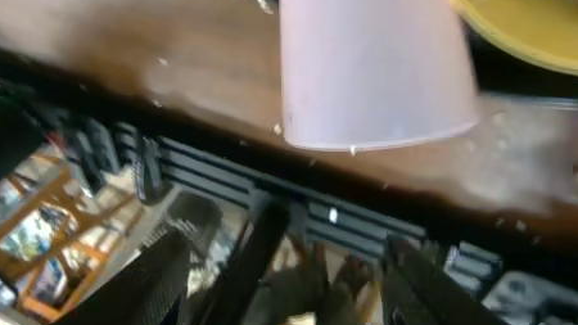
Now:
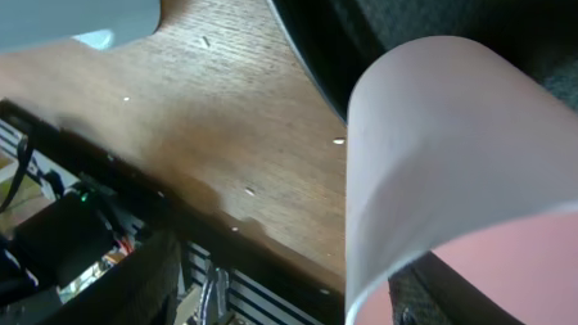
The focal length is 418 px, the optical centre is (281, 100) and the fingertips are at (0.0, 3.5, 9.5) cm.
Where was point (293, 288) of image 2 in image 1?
[217, 144]
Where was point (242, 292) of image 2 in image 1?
[172, 158]
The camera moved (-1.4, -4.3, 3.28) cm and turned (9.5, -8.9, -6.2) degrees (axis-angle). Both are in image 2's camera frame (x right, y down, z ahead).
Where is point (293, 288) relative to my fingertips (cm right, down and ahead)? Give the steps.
Same point in image 1: (217, 144)
Lens distortion: small
With the camera's turn undone = (217, 144) rotated by (-9.5, 8.9, 6.2) degrees = (273, 211)
Disparity in y = 211 - 288 = -77 px
Pixels from centre = 211 - 100 = 111 px
Depth = (focal length · move down - pixels from centre · move ahead) / disparity = (418 · (-4.3) - 111 · 3.28) / (-77) = (-1797.4 - 364.08) / (-77) = -2161.48 / (-77) = 28.1 cm
Right of the camera = (x - centre x) · depth / focal length = (293 - 281) · 28.1 / 418 = 0.8 cm
Down from the camera = (y - centre y) · depth / focal length = (288 - 100) · 28.1 / 418 = 12.6 cm
From the fingertips = (right, down, depth) - fingertips = (0.8, 12.6, 28.1) - (0.0, 3.5, 9.5) = (0.8, 9.1, 18.6) cm
Between the fingers? no
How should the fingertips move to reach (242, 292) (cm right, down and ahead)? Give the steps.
Same point in image 1: (172, 158)
Lens distortion: small
With the camera's turn undone = (172, 158) rotated by (-9.5, 8.9, 6.2) degrees = (227, 219)
Disparity in y = 219 - 292 = -73 px
Pixels from centre = 219 - 100 = 119 px
Depth = (focal length · move down - pixels from centre · move ahead) / disparity = (418 · (-4.3) - 119 · 3.28) / (-73) = (-1797.4 - 390.32) / (-73) = -2187.72 / (-73) = 30.0 cm
Right of the camera = (x - centre x) · depth / focal length = (242 - 281) · 30.0 / 418 = -2.8 cm
Down from the camera = (y - centre y) · depth / focal length = (292 - 100) · 30.0 / 418 = 13.8 cm
From the fingertips = (right, down, depth) - fingertips = (-2.8, 13.8, 30.0) - (0.0, 3.5, 9.5) = (-2.8, 10.3, 20.5) cm
Between the fingers? no
